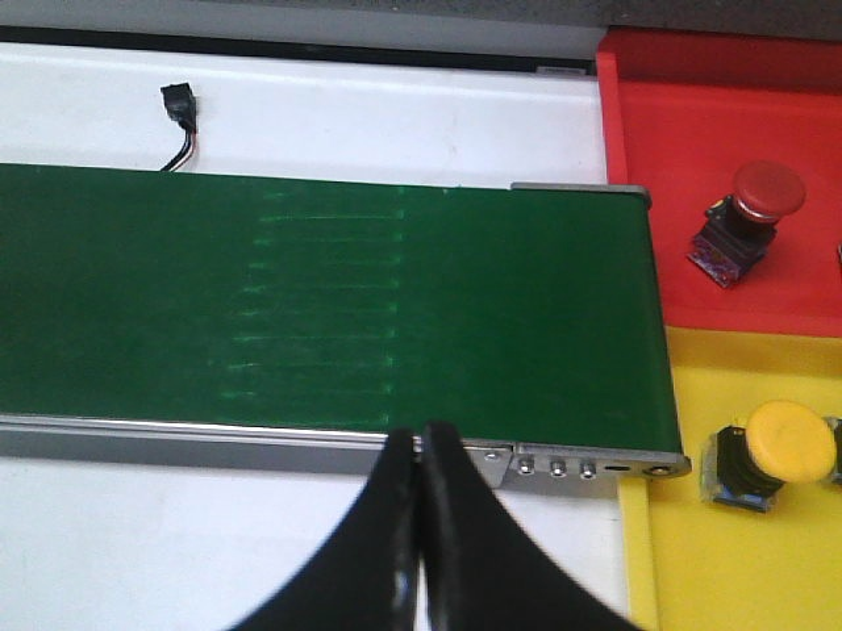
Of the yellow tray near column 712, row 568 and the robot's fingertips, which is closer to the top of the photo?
The robot's fingertips are nearer the top of the photo than the yellow tray near column 712, row 568.
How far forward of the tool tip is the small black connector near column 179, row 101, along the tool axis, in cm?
About 39.9 centimetres, forward only.
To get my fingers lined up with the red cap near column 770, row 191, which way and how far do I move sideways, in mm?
186 millimetres right to line up with the red cap near column 770, row 191.
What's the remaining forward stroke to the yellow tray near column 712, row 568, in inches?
Around 6.5 inches to go.
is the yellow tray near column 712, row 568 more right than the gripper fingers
Yes
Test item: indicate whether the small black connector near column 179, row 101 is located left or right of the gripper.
Left, judging by the image.
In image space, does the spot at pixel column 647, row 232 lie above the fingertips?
Yes.
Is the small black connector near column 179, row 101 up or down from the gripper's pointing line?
In the end effector's frame, pointing straight at the small black connector near column 179, row 101 requires the gripper to move up.
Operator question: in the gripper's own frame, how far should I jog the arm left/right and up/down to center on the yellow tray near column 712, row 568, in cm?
To center the yellow tray near column 712, row 568 on the tool axis, the gripper moves 14.5 centimetres right and 17.2 centimetres down.
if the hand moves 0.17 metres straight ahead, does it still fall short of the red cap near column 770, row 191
Yes
